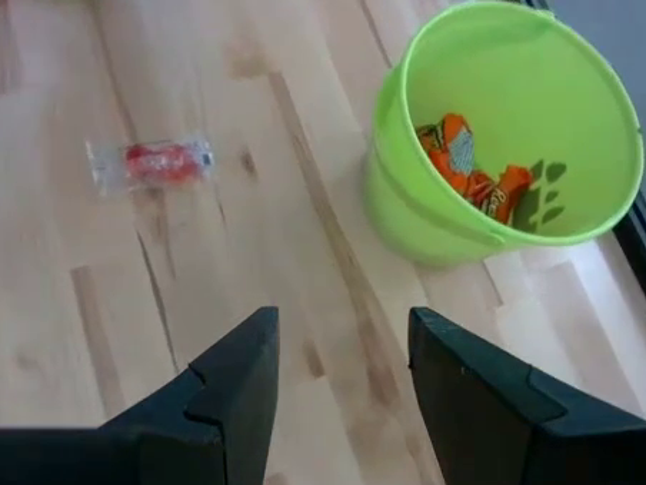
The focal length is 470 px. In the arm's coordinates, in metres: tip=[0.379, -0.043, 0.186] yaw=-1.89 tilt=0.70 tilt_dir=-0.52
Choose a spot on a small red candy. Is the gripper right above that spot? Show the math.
Small red candy: at (150, 162)
Spot straight below the gripper: (277, 384)
Offset right in the picture ≈ -0.091 m
Offset up in the picture ≈ 0.142 m
Picture right, in the arm's axes = (cos(yaw), sin(yaw)) = (cos(-1.89), sin(-1.89)) = (-0.314, -0.949)
Picture up, in the arm's axes = (-sin(yaw), cos(yaw)) = (0.949, -0.314)
Move = offset right * picture right + offset up * picture up = -0.091 * (-0.314, -0.949) + 0.142 * (0.949, -0.314) = (0.163, 0.042) m
New position = tip + move = (0.379, -0.043) + (0.163, 0.042) = (0.542, -0.001) m
Length of the move = sqrt(0.163^2 + 0.042^2) = 0.168 m
Lined up (within 0.02 m)? 0.168 >= 0.02, so no
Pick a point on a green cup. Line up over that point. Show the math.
Green cup: at (508, 129)
Spot straight below the gripper: (277, 384)
Offset right in the picture ≈ 0.154 m
Offset up in the picture ≈ 0.175 m
Picture right, in the arm's axes = (cos(yaw), sin(yaw)) = (cos(-1.89), sin(-1.89)) = (-0.314, -0.949)
Picture up, in the arm's axes = (-sin(yaw), cos(yaw)) = (0.949, -0.314)
Move = offset right * picture right + offset up * picture up = 0.154 * (-0.314, -0.949) + 0.175 * (0.949, -0.314) = (0.118, -0.201) m
New position = tip + move = (0.379, -0.043) + (0.118, -0.201) = (0.497, -0.244) m
Length of the move = sqrt(0.118^2 + (-0.201)^2) = 0.233 m
Lined up already (within 0.02 m)? 0.233 >= 0.02, so no
